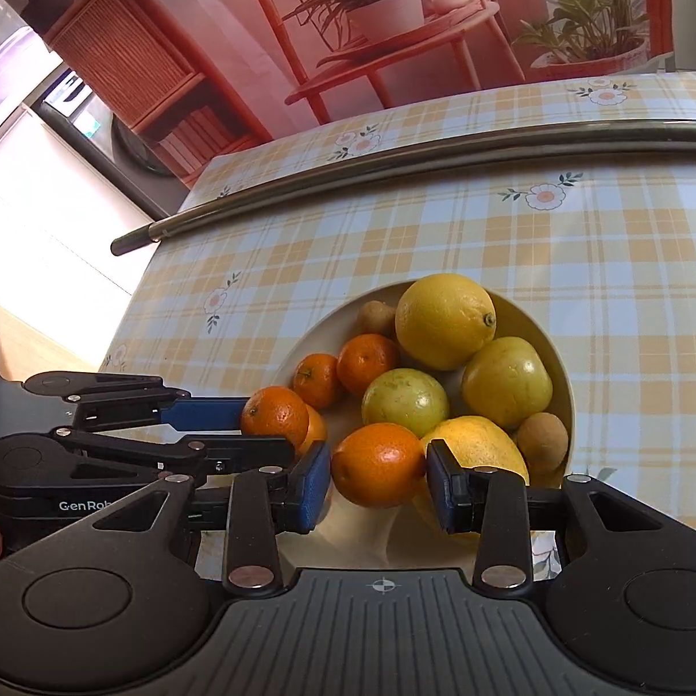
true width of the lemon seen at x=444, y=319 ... 54 millimeters
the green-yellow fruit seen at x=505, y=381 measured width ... 43 millimeters
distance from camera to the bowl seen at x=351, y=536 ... 233 millimeters
